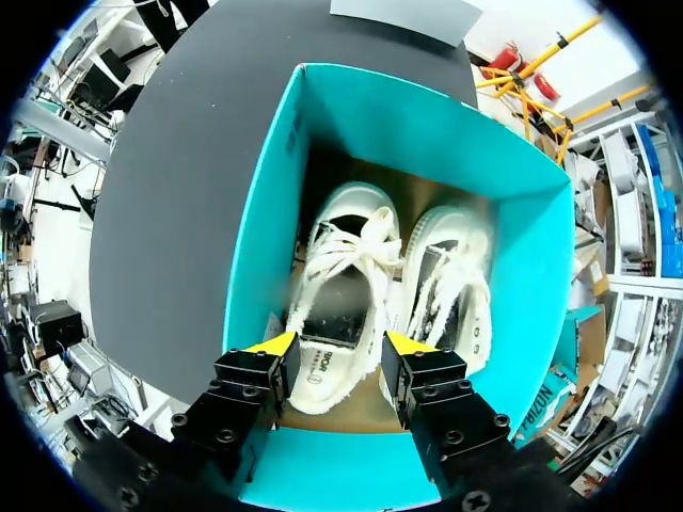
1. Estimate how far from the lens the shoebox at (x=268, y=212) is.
14.4 cm
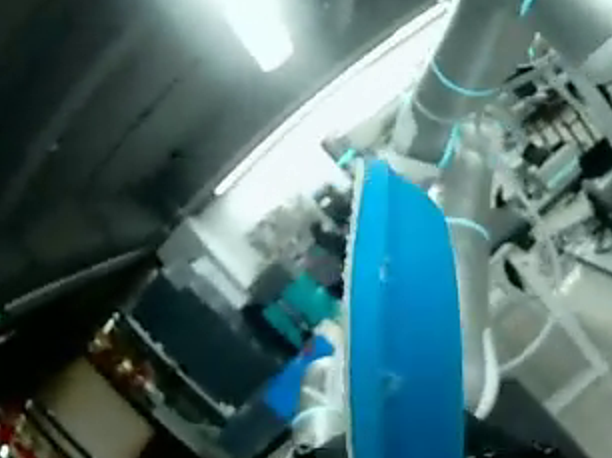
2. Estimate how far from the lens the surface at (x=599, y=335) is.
143.4 cm
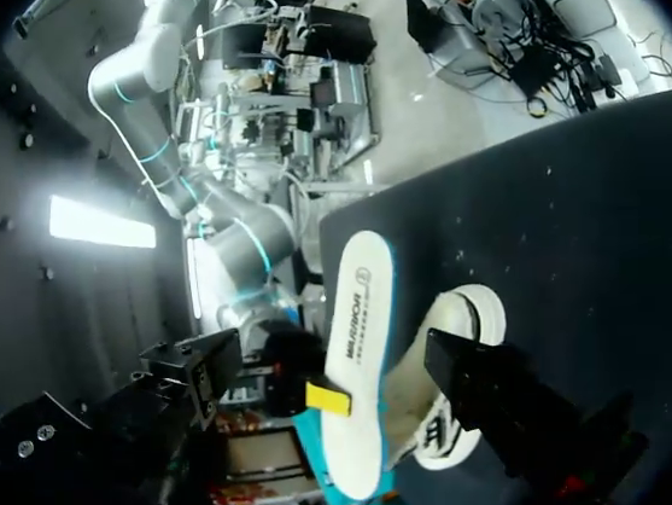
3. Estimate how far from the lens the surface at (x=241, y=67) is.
169.8 cm
